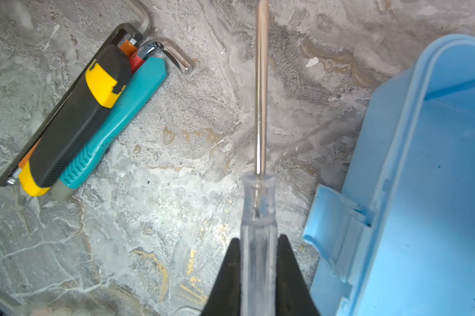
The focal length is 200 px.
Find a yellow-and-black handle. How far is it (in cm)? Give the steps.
Location: (82, 115)
Edge pixels: (28, 194), (123, 53)
Size in pixels = sqrt((123 - 28)^2 + (194 - 53)^2) = 170 px
Real size ≈ 14.3 cm
Depth = focal length * real size / size in pixels = 200 * 14.3 / 170 = 16.8 cm
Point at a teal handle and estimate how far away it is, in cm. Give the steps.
Location: (148, 77)
Edge pixels: (65, 185), (162, 59)
Size in pixels = sqrt((162 - 65)^2 + (185 - 59)^2) = 159 px
Real size ≈ 14.4 cm
Depth = focal length * real size / size in pixels = 200 * 14.4 / 159 = 18.1 cm
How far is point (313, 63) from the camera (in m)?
0.196
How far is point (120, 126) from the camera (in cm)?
19.4
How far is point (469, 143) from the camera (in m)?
0.182
